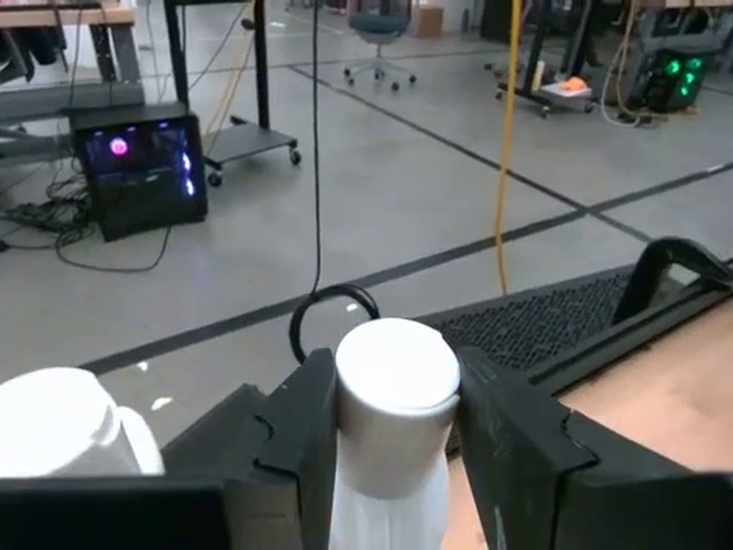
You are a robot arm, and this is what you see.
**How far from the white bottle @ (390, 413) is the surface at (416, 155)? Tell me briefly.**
approx 10.7 feet

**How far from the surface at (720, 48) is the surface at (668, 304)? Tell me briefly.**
approx 16.8 feet

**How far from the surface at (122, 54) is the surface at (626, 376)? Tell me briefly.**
approx 8.3 feet

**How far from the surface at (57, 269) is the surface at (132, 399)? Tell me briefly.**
approx 2.9 feet

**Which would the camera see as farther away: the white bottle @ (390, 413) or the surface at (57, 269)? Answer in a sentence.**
The surface at (57, 269) is more distant.

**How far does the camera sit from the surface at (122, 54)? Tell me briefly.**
7.3 feet or so.

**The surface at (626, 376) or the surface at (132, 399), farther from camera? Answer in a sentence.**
The surface at (132, 399) is deeper.

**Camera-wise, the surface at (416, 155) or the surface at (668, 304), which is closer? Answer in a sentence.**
The nearer one is the surface at (668, 304).

